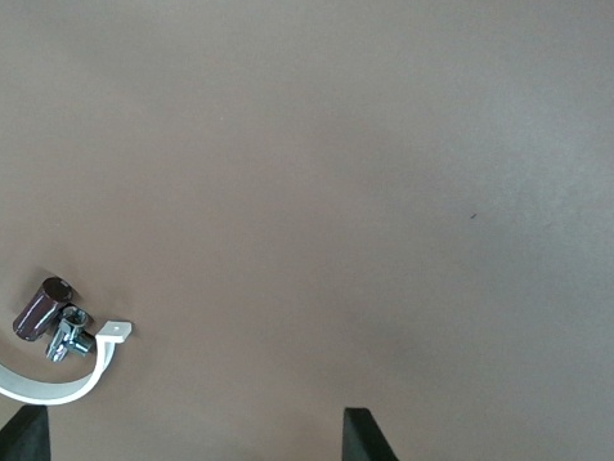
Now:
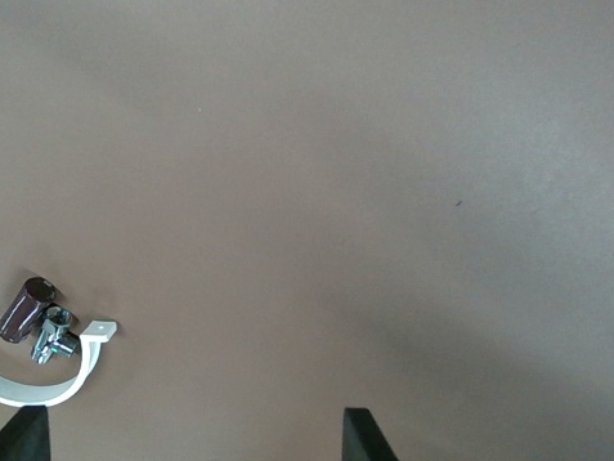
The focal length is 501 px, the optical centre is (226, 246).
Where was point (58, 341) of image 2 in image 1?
[73, 340]
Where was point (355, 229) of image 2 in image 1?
[371, 239]
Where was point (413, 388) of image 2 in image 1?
[422, 394]
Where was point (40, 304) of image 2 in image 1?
[57, 304]
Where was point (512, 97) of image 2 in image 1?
[530, 114]
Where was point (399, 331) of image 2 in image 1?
[410, 338]
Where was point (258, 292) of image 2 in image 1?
[272, 297]
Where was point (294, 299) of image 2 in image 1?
[308, 305]
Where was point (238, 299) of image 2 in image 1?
[253, 303]
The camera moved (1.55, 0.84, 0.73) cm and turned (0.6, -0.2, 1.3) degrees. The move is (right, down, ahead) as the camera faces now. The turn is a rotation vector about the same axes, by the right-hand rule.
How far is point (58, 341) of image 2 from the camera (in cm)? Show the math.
In image 1: (73, 340)
Lens distortion: small
Corrected for the turn = (73, 340) rotated by (-0.6, 0.2, -1.3) degrees = (77, 349)
Disparity in x = 77 - 58 = 19 px
Pixels from centre = 77 - 226 = -149 px
Depth = (focal length × move right - pixels from centre × move ahead) / disparity = (501 × 1.55 - (-149) × 0.73) / 19 = (776.55 - (-108.77)) / 19 = 885.32 / 19 = 46.6 cm
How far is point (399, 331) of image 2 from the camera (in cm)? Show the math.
In image 1: (410, 338)
Lens distortion: small
Corrected for the turn = (410, 338) rotated by (-0.6, 0.2, -1.3) degrees = (414, 339)
Disparity in x = 414 - 399 = 15 px
Pixels from centre = 414 - 226 = 188 px
Depth = (focal length × move right - pixels from centre × move ahead) / disparity = (501 × 1.55 - 188 × 0.73) / 15 = (776.55 - 137.24) / 15 = 639.31 / 15 = 42.6 cm
